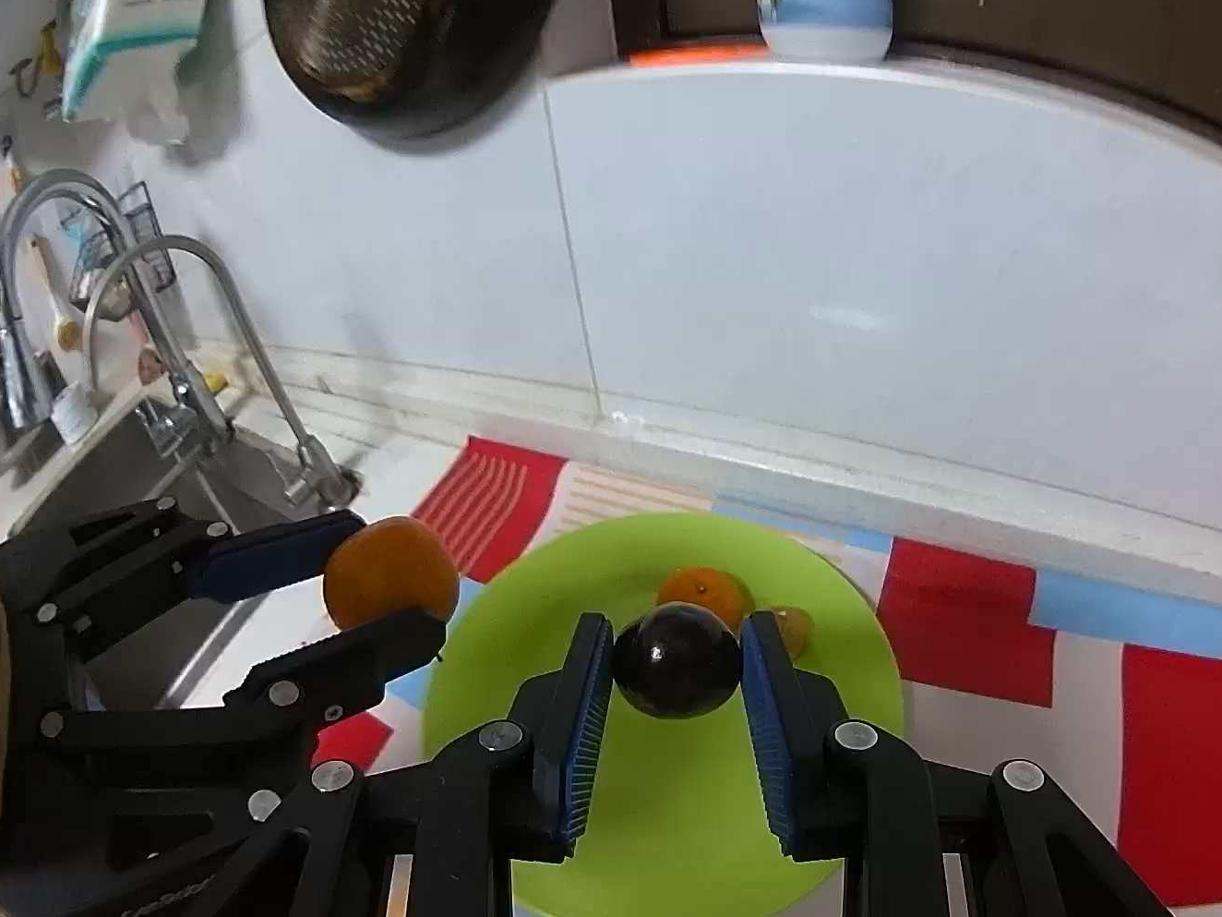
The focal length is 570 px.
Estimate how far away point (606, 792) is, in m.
0.215
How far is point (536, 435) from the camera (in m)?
0.362
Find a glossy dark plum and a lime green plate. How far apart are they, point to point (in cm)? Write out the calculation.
Glossy dark plum: pixel (675, 663), depth ≈ 10.9 cm
Lime green plate: pixel (675, 855), depth ≈ 18.9 cm
Offset across the image ≈ 11.3 cm
Depth offset = 18.9 - 10.9 = 8.0 cm
Distance = √(offset across the image² + depth offset²) = √(11.3² + 8.0²) = 13.8 cm
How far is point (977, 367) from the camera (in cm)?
22.9
